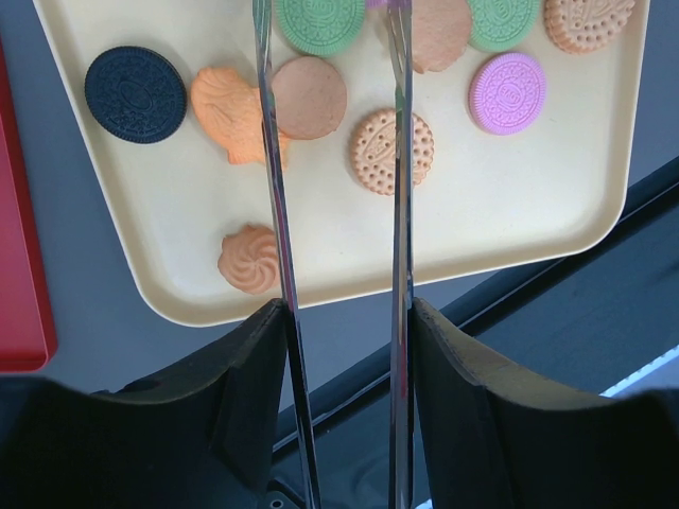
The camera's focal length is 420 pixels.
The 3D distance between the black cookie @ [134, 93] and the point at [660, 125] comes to 0.315 metres.
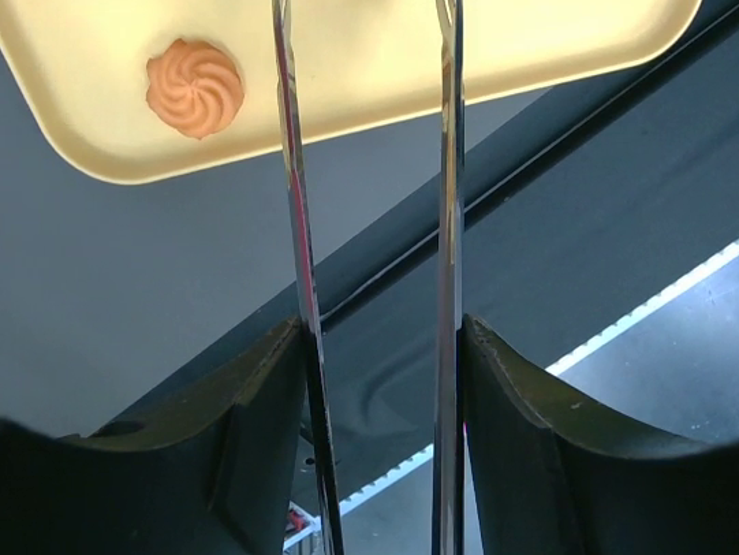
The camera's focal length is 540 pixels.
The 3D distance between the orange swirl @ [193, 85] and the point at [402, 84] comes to 0.096 metres.
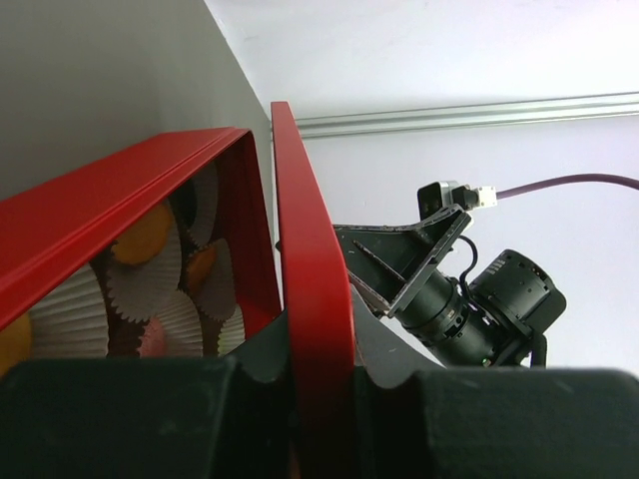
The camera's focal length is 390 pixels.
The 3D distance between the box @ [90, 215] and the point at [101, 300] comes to 0.055 metres.
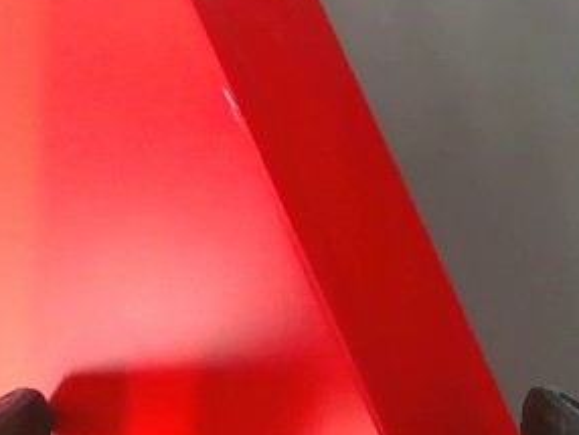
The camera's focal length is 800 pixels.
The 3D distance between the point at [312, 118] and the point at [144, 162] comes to 0.033 metres.
